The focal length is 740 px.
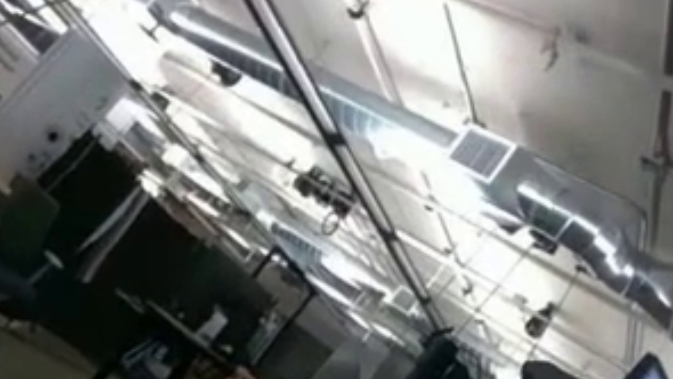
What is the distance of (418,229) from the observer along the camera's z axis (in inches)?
221.75

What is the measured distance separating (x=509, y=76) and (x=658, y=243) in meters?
1.308

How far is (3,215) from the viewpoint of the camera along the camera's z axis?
4983 mm

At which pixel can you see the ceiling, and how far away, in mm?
[573,62], 3415 mm

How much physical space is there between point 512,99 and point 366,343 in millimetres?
2410

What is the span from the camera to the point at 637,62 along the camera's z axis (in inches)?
122.91

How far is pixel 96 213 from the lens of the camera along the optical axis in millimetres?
6081

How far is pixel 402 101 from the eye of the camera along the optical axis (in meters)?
4.813

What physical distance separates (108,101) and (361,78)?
2379 mm

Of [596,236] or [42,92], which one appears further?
[42,92]

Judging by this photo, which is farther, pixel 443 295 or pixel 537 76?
pixel 443 295

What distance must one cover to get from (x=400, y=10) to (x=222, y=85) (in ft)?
7.398

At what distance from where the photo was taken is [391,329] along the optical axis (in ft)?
18.713

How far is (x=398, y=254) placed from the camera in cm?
553.3

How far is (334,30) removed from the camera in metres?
4.671

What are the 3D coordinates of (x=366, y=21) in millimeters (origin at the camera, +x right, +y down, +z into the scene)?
(178, -951, 4341)

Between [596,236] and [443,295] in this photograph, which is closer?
[596,236]

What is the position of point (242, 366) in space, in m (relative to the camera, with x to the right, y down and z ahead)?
(-0.611, 1.166, 4.819)
